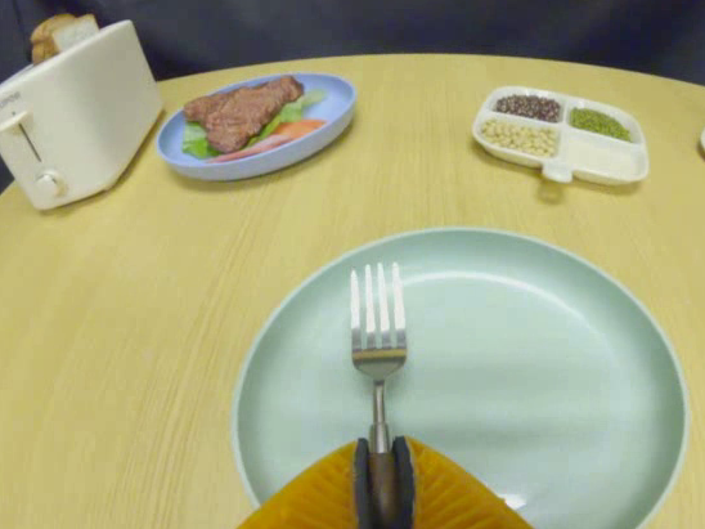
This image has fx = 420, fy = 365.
Depth-wise, the spot at pixel [327, 104] exceeds the spot at pixel [646, 155] by 104 millimeters.
Straight-line distance, the spot at pixel [646, 155] to the spot at pixel [458, 394]: 289 millimeters.
The z-distance from the camera to the spot at pixel [470, 250] is 219 millimeters.
The spot at pixel [664, 169] has a depth from the camera of 294 millimeters.
